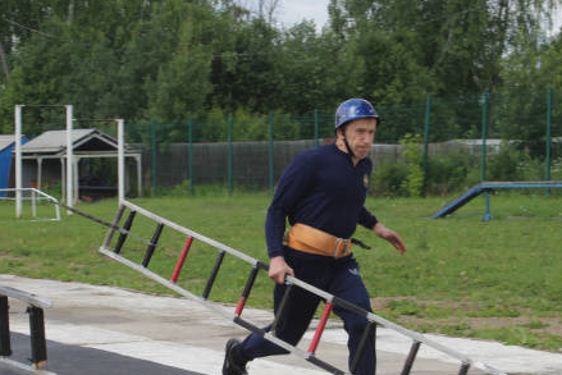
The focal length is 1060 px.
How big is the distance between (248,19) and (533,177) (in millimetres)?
34171

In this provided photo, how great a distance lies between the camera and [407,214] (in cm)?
2437

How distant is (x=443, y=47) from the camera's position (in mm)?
54676

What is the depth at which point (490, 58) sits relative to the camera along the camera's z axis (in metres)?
55.3

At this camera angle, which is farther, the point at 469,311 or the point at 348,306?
the point at 469,311

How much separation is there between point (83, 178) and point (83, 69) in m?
13.4

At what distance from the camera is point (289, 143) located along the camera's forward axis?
116ft

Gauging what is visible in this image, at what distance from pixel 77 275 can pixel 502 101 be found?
17.3m

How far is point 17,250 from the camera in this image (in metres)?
18.2

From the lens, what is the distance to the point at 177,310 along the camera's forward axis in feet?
37.3

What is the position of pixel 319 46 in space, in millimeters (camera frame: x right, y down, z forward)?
(1909, -6983, 53124)

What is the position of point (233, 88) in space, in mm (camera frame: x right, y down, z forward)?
(-2276, -4727, 51304)

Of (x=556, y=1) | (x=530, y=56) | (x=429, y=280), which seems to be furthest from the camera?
(x=556, y=1)

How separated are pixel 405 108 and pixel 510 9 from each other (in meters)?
25.1

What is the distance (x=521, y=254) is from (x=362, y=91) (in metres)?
37.7

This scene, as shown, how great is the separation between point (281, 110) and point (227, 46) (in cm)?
419

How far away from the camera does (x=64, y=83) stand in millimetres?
51813

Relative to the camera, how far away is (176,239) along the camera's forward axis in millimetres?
19841

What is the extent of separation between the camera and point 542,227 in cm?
1961

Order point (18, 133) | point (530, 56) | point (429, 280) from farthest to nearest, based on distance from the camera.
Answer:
point (530, 56)
point (18, 133)
point (429, 280)

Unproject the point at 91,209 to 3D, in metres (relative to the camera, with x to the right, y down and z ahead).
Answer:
(-5.55, 0.64, 31.12)

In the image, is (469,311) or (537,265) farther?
(537,265)

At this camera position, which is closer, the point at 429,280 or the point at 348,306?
the point at 348,306
